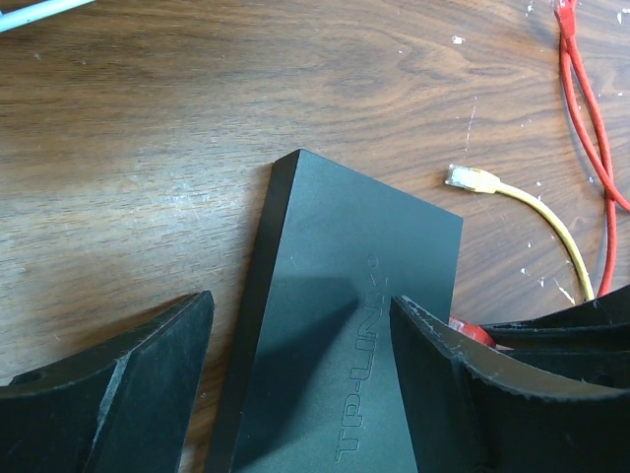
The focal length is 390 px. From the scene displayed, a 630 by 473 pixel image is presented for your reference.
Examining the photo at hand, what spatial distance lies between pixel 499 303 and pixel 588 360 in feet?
0.31

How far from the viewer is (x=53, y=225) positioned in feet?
0.42

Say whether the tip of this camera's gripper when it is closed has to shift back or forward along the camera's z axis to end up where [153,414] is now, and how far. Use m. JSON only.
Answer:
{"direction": "back", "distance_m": 0.052}

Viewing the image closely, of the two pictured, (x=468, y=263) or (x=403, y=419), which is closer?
(x=403, y=419)

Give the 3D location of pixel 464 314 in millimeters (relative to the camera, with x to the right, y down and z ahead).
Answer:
(87, 46, 233)

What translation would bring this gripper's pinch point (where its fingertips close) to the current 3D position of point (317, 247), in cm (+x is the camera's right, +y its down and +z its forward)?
(0.7, -2.1, 0.4)

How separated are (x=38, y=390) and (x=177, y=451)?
6.4 cm

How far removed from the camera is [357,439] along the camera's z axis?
0.16 m

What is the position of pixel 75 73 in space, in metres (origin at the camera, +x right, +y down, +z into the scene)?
(-0.087, -0.058, 0.134)

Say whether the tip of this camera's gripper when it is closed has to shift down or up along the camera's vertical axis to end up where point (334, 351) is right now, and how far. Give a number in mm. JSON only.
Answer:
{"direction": "down", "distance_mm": 21}

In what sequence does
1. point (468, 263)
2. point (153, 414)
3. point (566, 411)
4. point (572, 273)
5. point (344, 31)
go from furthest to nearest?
point (572, 273) > point (468, 263) > point (344, 31) > point (153, 414) > point (566, 411)

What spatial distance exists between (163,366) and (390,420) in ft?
0.35

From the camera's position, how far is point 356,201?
0.537 ft

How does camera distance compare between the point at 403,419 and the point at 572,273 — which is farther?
the point at 572,273

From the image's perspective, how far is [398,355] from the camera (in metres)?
0.14

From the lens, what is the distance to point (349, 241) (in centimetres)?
16.1

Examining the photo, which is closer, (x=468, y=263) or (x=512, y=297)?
(x=468, y=263)

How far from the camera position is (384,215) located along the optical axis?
0.562 ft

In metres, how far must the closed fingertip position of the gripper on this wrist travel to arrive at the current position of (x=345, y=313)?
0.02

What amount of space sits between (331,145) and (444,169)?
80mm

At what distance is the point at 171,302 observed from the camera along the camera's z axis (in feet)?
0.48

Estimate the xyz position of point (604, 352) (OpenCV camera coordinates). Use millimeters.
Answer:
(114, 45, 152)

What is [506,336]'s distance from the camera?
200 mm

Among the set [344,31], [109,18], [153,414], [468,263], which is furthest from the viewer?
[468,263]

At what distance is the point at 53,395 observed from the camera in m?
0.06

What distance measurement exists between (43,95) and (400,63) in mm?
170

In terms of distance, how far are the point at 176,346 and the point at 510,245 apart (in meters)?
0.23
